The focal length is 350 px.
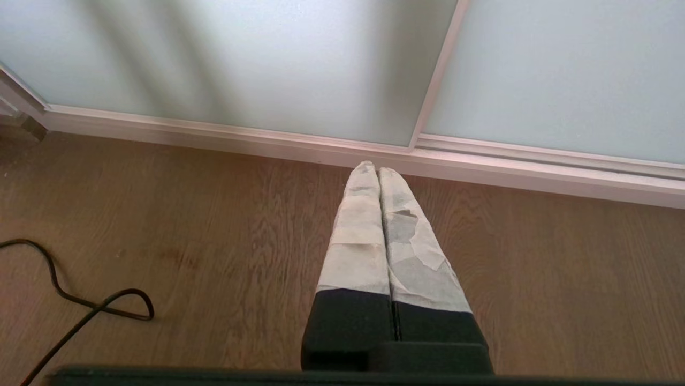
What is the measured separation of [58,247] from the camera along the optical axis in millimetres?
699

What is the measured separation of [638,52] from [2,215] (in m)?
1.189

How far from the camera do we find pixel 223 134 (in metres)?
0.758

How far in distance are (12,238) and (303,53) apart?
715 millimetres

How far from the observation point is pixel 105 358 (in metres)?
0.609

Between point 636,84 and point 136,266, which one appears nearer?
point 636,84

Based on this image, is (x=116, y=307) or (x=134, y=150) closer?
(x=116, y=307)

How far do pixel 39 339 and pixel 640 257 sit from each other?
123.2 cm

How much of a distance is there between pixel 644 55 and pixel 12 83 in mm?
1120

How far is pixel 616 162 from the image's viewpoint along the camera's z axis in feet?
2.282

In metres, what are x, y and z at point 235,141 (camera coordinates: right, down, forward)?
(-0.246, -0.121, 0.775)

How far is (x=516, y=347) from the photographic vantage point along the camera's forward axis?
0.661 metres

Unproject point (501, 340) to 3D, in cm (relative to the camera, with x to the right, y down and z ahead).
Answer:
(30.6, 28.3, 66.5)

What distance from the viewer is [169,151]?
80.5 cm

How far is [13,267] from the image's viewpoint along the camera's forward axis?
26.67 inches

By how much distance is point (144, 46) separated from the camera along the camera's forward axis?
22.46 inches

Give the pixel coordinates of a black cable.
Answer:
(92, 312)
